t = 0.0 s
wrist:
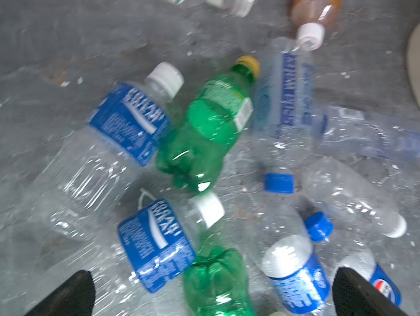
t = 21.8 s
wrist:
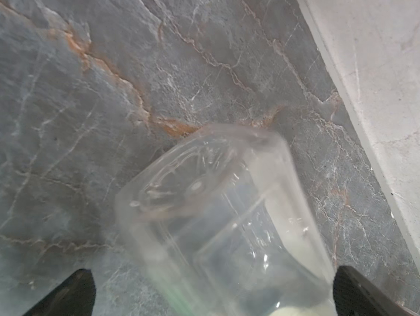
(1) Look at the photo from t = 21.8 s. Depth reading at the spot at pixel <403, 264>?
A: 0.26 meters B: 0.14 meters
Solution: A: 0.26 meters
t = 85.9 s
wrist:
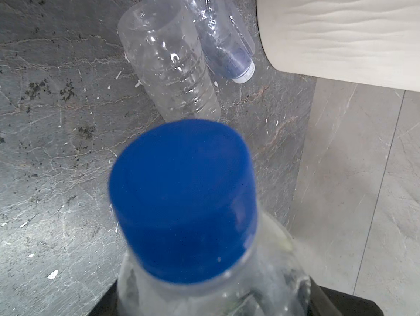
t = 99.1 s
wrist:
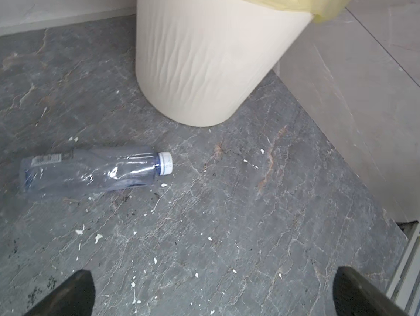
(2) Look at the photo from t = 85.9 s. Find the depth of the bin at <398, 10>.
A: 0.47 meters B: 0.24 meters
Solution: B: 0.24 meters
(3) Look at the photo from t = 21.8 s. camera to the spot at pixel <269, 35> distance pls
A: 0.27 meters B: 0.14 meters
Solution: B: 0.14 meters
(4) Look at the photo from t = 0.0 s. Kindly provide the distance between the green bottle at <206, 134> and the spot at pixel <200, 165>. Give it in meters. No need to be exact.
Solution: 0.03 meters
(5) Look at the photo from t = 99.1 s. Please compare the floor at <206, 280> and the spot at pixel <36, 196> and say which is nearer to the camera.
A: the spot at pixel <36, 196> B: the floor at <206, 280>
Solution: A: the spot at pixel <36, 196>
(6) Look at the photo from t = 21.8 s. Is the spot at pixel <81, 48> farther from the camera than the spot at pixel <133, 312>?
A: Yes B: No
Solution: B: No
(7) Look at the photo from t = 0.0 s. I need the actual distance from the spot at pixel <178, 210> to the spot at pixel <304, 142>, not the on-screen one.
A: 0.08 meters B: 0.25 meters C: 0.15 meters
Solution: C: 0.15 meters
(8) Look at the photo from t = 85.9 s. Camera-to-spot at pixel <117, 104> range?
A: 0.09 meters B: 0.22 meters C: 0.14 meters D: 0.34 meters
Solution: B: 0.22 meters
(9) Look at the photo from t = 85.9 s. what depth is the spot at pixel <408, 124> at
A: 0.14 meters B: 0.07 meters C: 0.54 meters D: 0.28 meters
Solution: C: 0.54 meters
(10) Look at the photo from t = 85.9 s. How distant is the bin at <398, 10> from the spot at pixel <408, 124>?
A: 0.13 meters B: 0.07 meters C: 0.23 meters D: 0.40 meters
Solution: D: 0.40 meters
